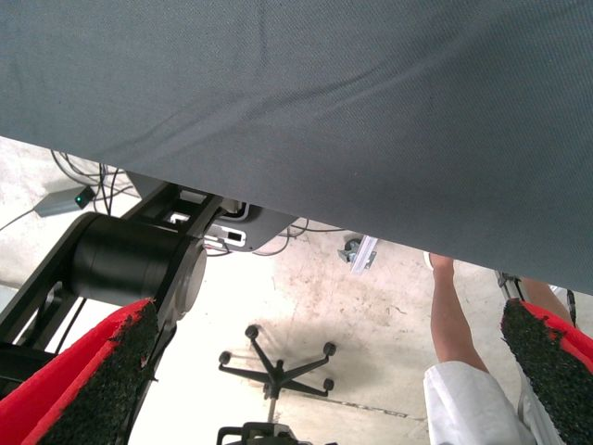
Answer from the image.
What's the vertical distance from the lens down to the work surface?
Approx. 16.5 centimetres.
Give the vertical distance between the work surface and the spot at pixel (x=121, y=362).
Approx. 12.9 centimetres.
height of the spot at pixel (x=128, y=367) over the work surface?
Approx. 12.9 centimetres.
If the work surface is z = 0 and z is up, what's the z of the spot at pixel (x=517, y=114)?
Approx. 0.0 centimetres.
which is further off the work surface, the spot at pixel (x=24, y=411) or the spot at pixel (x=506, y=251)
The spot at pixel (x=24, y=411).
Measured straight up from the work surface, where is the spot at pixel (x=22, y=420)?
Approx. 14.6 centimetres.
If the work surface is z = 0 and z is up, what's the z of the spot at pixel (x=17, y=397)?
Approx. 14.3 centimetres.
